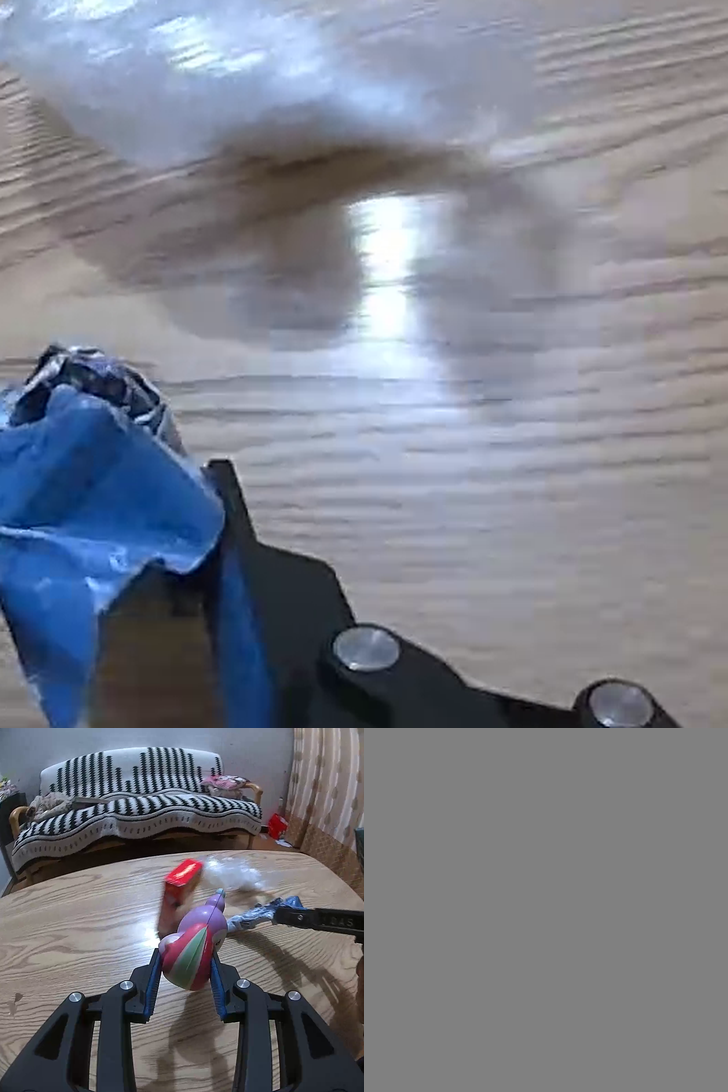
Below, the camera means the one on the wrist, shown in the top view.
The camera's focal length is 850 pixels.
Query: Which object, the plastic bag at pixel (192, 50) or the blue wrapper at pixel (82, 531), has more distance to the camera? Tell me briefly.
Result: The plastic bag is further.
Query: How far from the camera would you say the point at (296, 711) is? [mm] Tell me briefly.
Result: The depth is 77mm.
Query: Compare the point at (431, 117) with the point at (291, 719): which one is closer to the camera? Tell me briefly.
Result: It looks like the point at (291, 719) is nearer.
Query: Find the distance between the point at (235, 180) and the camera. [mm] Tell me briefly.
Result: 210mm, roughly.
